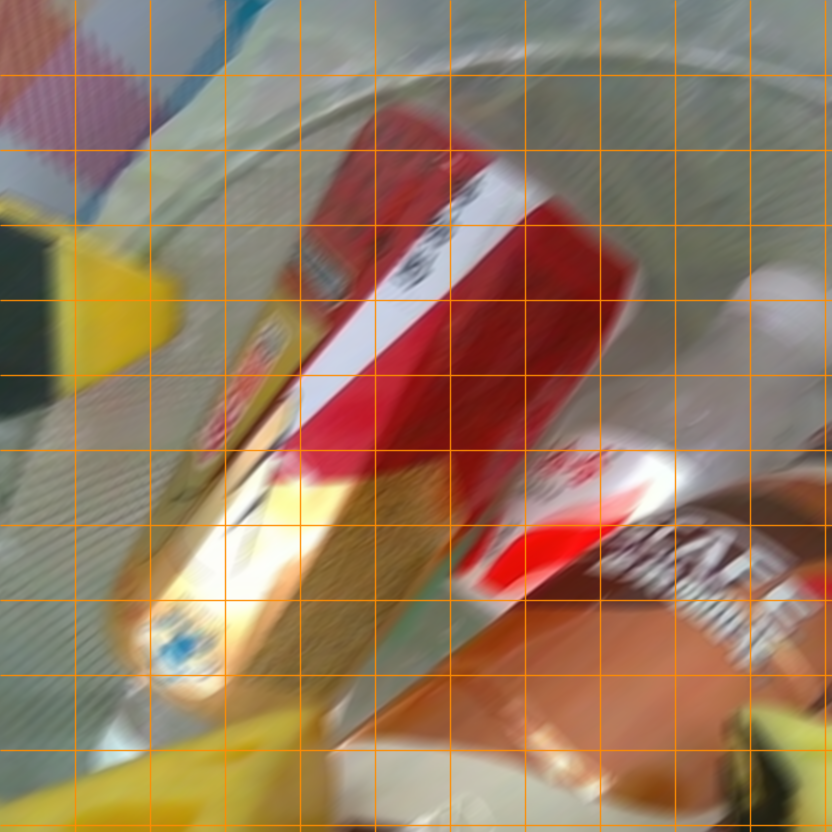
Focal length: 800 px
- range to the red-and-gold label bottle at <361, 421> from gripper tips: 84 millimetres
